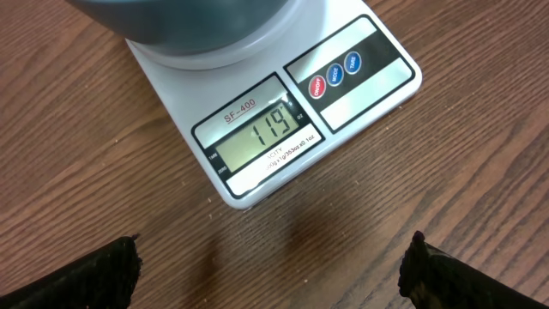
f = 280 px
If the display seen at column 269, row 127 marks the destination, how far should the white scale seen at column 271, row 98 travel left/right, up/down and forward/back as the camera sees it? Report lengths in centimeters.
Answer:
left by 0.1 centimeters, down by 1.9 centimeters, back by 0.3 centimeters
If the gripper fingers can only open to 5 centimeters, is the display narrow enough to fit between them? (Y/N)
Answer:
Y
